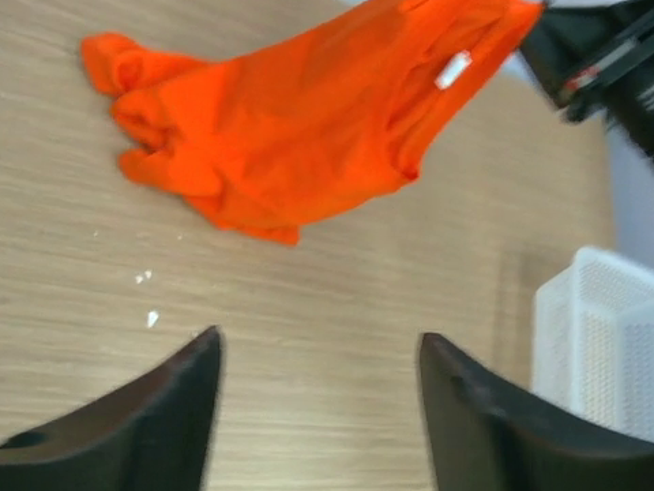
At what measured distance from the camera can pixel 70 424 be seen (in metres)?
0.083

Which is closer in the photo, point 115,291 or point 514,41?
point 514,41

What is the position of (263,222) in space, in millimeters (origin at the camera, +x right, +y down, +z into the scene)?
(-65, -23, 554)

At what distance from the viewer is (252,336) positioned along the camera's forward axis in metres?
0.570

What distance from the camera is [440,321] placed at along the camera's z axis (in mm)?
693

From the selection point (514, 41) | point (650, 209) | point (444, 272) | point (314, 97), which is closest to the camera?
point (514, 41)

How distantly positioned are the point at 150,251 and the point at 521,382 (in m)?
0.522

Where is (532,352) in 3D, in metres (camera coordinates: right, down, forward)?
(0.295, 0.154, 0.756)

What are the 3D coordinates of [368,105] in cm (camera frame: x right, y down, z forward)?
(3.3, -11.0, 43.0)

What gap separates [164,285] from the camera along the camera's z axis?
541mm

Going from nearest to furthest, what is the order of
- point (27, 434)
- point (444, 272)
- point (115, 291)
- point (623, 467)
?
point (623, 467)
point (27, 434)
point (115, 291)
point (444, 272)

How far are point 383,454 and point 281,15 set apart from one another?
55.6 cm

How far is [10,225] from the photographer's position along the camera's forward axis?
49.1cm

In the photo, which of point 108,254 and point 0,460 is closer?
point 0,460

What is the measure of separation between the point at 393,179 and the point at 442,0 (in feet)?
0.474

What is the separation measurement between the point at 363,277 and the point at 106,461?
590mm

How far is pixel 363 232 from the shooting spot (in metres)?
0.671

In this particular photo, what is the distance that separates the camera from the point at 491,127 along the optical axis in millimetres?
837

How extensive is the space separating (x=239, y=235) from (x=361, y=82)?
0.240 metres

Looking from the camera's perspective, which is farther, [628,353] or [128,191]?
[628,353]

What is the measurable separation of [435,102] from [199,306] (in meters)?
0.306

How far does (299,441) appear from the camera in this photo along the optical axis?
564mm

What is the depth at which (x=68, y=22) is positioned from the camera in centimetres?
56.7
